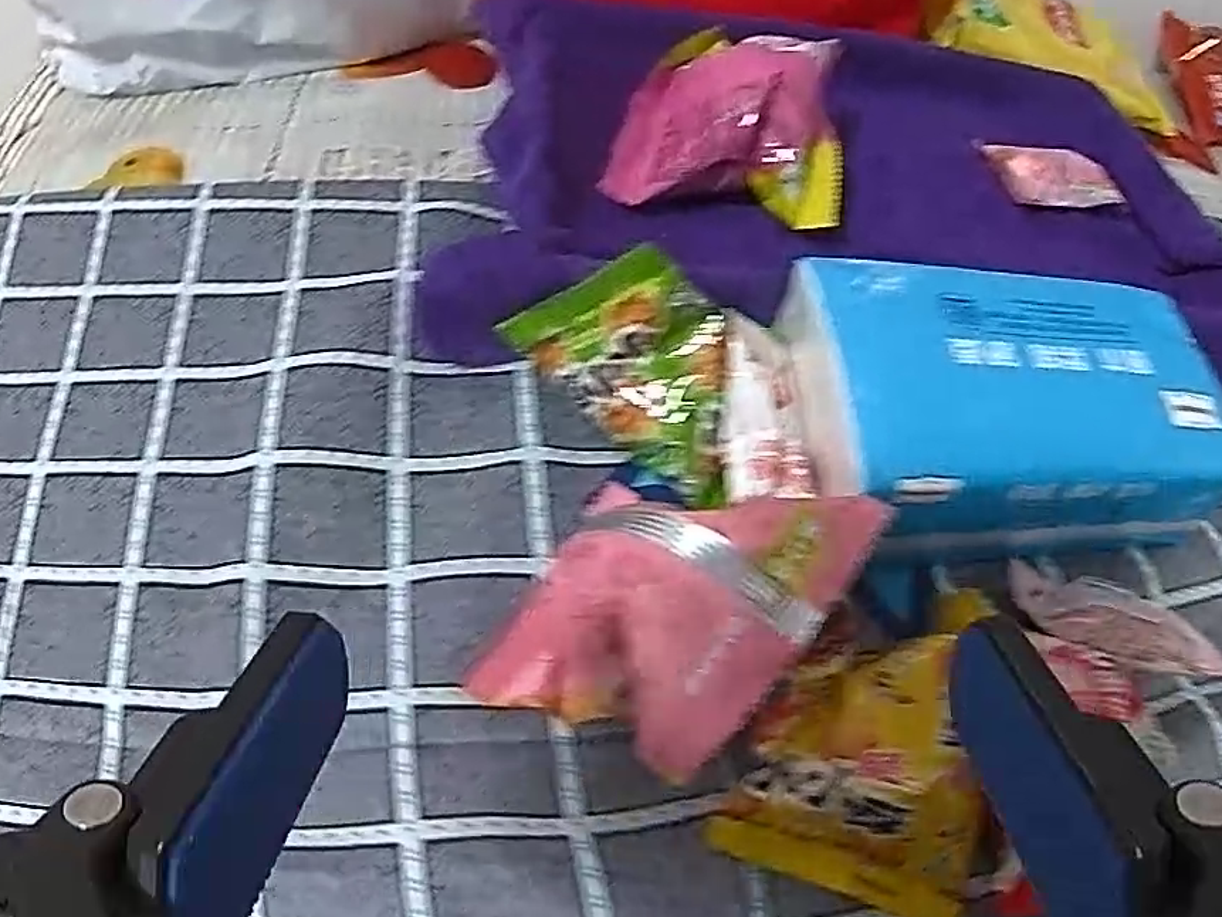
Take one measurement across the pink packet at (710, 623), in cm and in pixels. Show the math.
Real span ≈ 5.9 cm
Endpoints: (577, 528), (785, 677)
Span in the image = √((785 − 577)² + (677 − 528)²) = 256 px
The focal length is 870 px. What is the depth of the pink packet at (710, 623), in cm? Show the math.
Depth = focal length × real span ÷ span in the image = 870 × 5.9 ÷ 256 = 20.1 cm
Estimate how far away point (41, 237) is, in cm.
28.6
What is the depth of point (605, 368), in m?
0.260
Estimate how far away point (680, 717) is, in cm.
18.8
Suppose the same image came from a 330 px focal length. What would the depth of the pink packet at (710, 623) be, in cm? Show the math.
Depth = focal length × real span ÷ span in the image = 330 × 5.9 ÷ 256 = 7.6 cm
